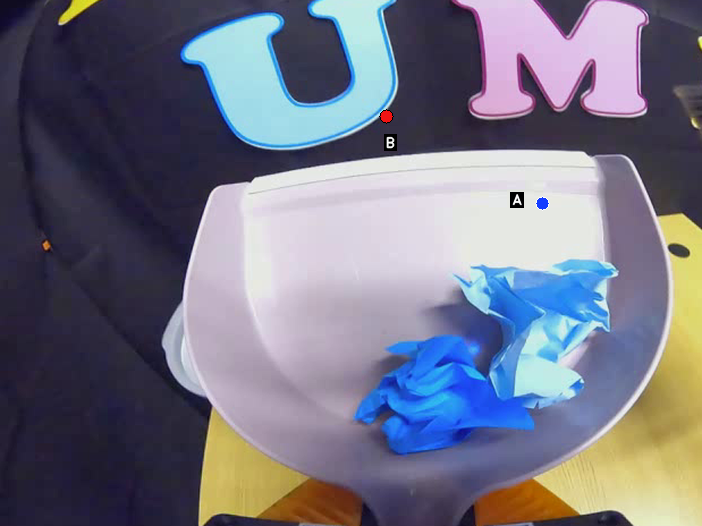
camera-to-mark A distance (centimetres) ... 14.1
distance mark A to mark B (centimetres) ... 39.1
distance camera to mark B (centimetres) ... 47.2
